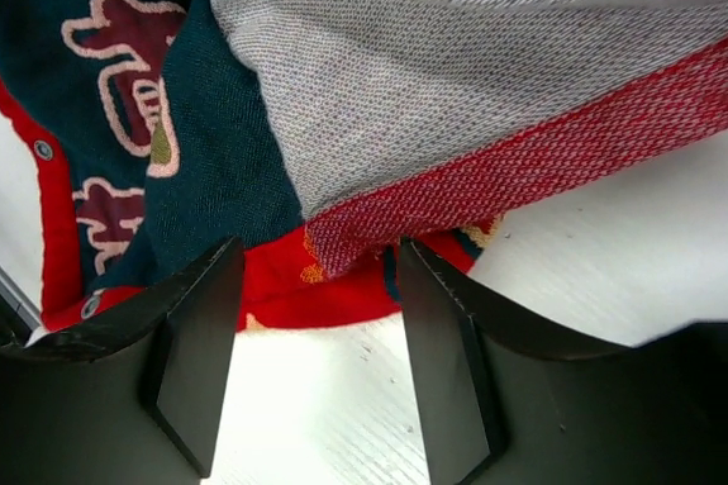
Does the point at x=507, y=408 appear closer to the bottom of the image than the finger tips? yes
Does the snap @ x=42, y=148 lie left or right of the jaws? left
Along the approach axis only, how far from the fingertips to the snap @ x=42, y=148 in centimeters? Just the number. 8.2
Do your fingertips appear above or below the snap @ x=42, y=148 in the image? below
